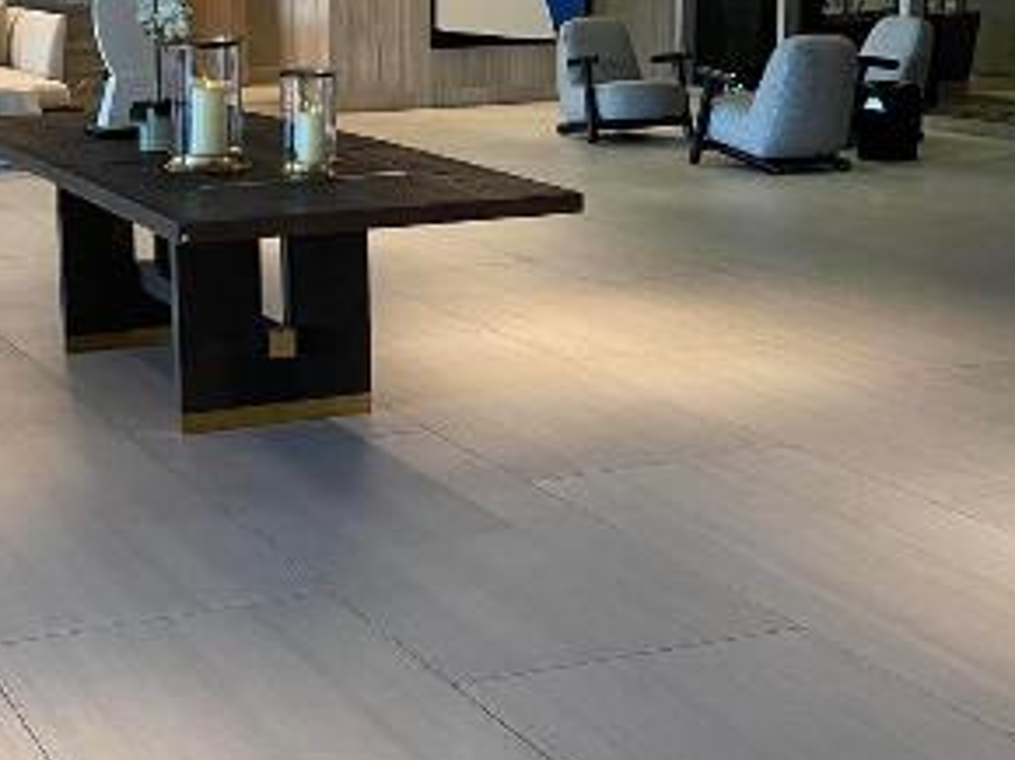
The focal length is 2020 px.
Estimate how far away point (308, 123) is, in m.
5.654
